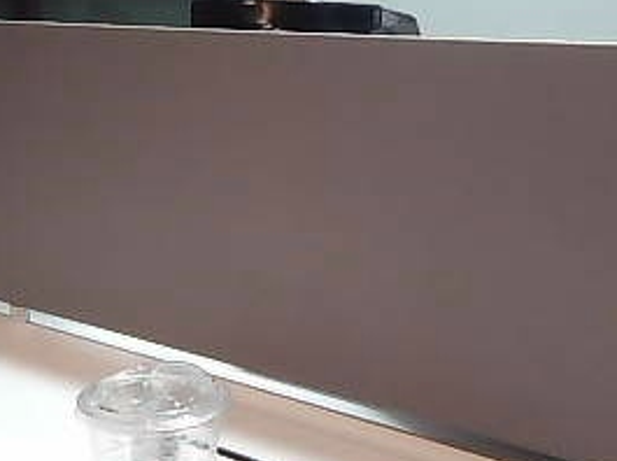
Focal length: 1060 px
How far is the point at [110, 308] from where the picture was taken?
The camera sees the point at [110, 308] at a depth of 1139 millimetres.
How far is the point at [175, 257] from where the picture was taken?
The camera sees the point at [175, 257] at a depth of 1056 millimetres.
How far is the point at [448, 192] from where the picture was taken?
The camera sees the point at [448, 192] at a depth of 842 millimetres.
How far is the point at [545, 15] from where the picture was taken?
The camera sees the point at [545, 15] at a depth of 2461 millimetres.
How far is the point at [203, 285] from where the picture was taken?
The camera sees the point at [203, 285] at a depth of 1040 millimetres.
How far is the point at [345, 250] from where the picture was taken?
The camera sees the point at [345, 250] at a depth of 919 millimetres.
